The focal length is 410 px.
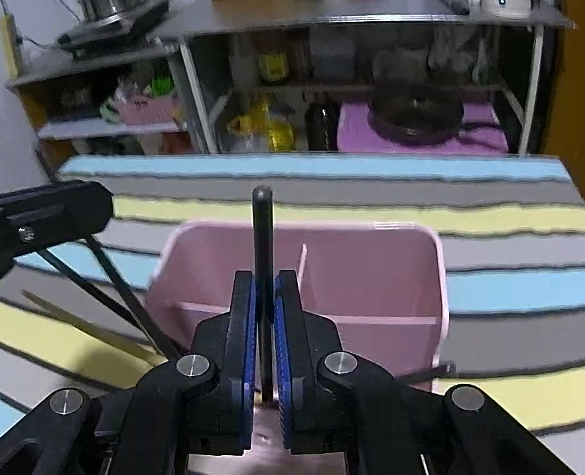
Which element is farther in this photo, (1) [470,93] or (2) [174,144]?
(2) [174,144]

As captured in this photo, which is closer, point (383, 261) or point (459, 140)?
point (383, 261)

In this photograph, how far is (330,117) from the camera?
1454mm

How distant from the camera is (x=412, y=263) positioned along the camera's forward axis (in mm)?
216

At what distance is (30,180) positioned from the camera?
4.457ft

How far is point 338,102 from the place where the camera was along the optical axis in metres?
1.43

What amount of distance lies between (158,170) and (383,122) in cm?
80.2

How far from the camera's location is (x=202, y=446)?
0.07 meters

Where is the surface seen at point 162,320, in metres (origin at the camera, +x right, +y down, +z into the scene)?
(-0.069, 0.046, 0.210)

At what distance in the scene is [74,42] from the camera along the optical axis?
1050 mm

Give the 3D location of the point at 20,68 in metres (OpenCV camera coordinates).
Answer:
(-0.994, -0.591, 1.155)

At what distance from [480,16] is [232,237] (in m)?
0.94

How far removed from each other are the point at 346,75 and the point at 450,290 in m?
1.16

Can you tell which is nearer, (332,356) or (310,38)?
(332,356)

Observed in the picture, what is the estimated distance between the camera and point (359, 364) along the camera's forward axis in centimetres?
8.3

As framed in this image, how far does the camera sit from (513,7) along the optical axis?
78.9 centimetres

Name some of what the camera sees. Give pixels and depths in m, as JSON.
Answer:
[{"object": "pink divided utensil holder", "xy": [423, 268], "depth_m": 0.211}, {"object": "striped tablecloth", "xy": [529, 241], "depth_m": 0.357}, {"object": "black chopstick", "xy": [262, 241], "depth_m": 0.106}]

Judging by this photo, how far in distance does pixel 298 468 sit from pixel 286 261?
0.15 metres
